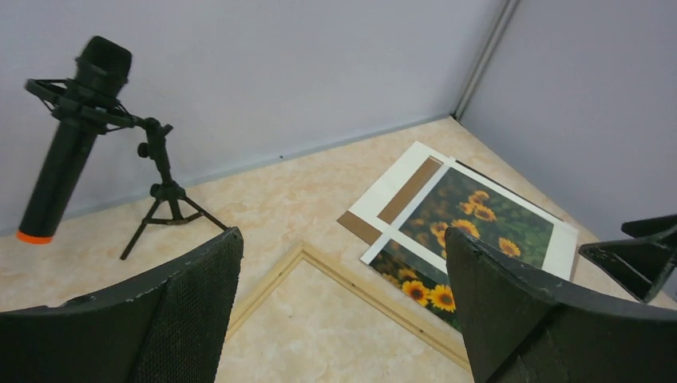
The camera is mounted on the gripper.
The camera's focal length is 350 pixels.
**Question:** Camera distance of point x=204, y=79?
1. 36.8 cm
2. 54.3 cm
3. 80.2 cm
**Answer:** 2. 54.3 cm

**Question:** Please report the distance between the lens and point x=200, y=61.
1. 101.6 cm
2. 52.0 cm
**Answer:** 2. 52.0 cm

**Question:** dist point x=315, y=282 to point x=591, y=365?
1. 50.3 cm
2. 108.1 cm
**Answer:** 1. 50.3 cm

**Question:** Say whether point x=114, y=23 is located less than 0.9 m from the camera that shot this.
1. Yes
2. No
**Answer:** 1. Yes

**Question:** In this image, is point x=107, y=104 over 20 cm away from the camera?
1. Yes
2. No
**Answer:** 1. Yes

